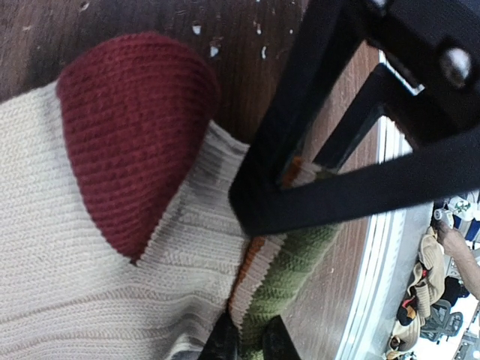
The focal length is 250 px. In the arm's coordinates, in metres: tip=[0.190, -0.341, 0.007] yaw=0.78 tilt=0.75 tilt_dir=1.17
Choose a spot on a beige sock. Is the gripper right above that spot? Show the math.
Beige sock: pixel (67, 247)
Spot straight below the gripper: (238, 311)
Offset right in the image ≈ -0.058 m
Offset up in the image ≈ 0.044 m
Image right, in the arm's axes = (cos(yaw), sin(yaw)) = (cos(0.78), sin(0.78)) = (0.711, 0.703)
Image up, in the arm's axes = (-sin(yaw), cos(yaw)) = (-0.703, 0.711)
Move = offset right * image right + offset up * image up = -0.058 * (0.711, 0.703) + 0.044 * (-0.703, 0.711) = (-0.072, -0.009) m
Target = tip + move = (0.190, -0.341) + (-0.072, -0.009) = (0.118, -0.350) m
Distance to move = sqrt((-0.072)^2 + (-0.009)^2) = 0.073 m
Lined up (within 0.02 m)? 0.073 >= 0.02, so no
